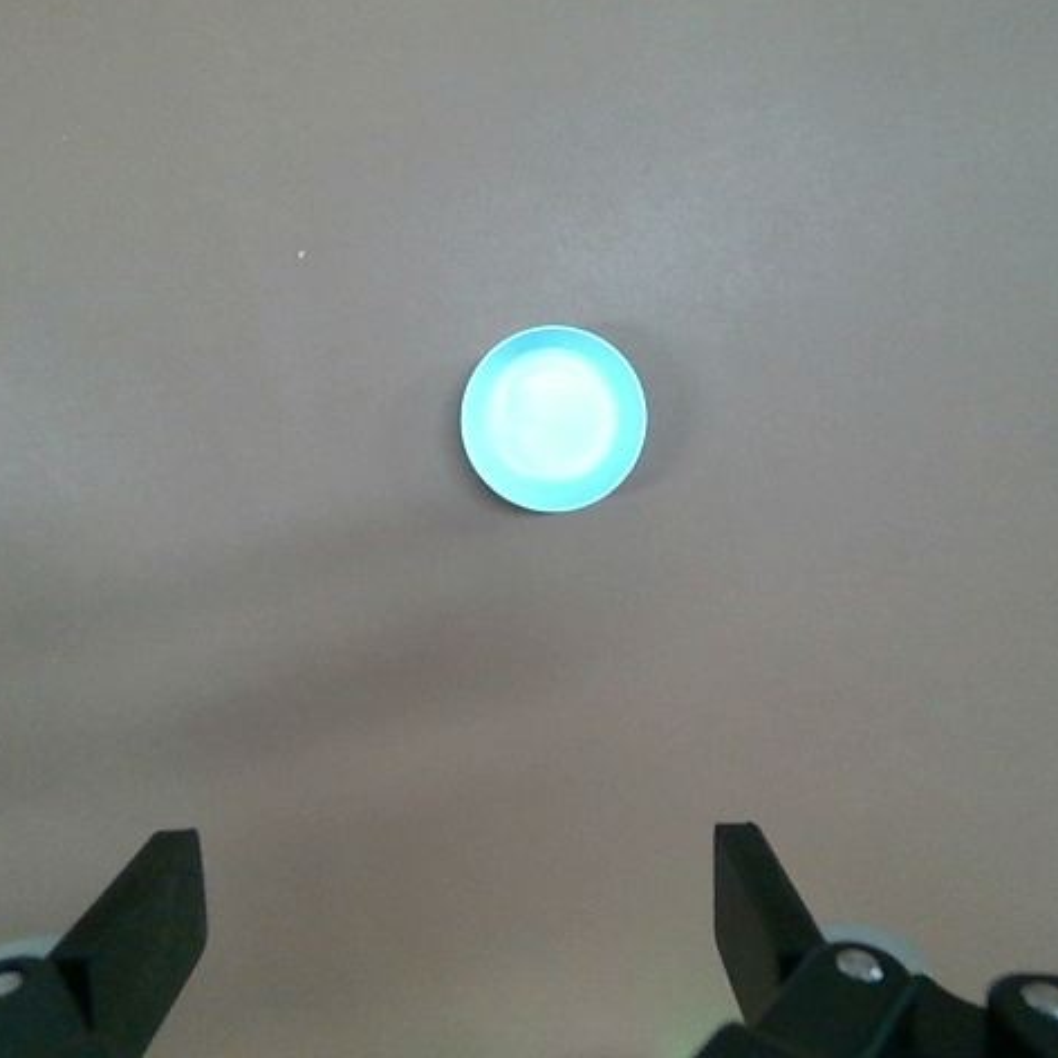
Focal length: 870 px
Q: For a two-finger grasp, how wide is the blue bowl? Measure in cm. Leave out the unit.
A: 12.5
